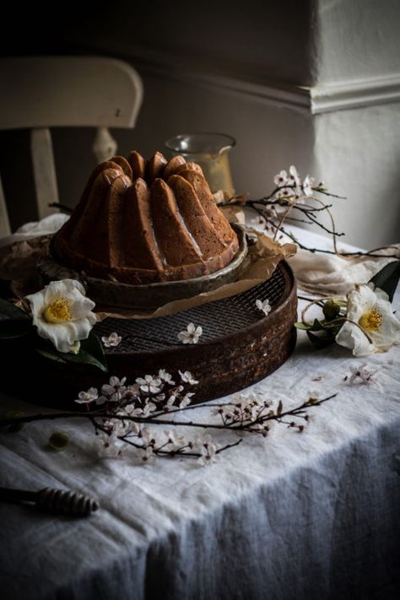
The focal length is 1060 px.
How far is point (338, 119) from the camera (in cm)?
174.3
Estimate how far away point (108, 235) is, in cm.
118.7
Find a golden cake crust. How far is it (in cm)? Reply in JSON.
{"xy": [146, 224], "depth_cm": 118.3}
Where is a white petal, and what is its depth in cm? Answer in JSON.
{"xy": [62, 289], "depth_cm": 109.0}
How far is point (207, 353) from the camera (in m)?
1.092
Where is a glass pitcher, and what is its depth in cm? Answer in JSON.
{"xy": [207, 157], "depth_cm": 159.4}
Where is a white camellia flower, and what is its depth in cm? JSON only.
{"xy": [62, 314], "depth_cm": 108.2}
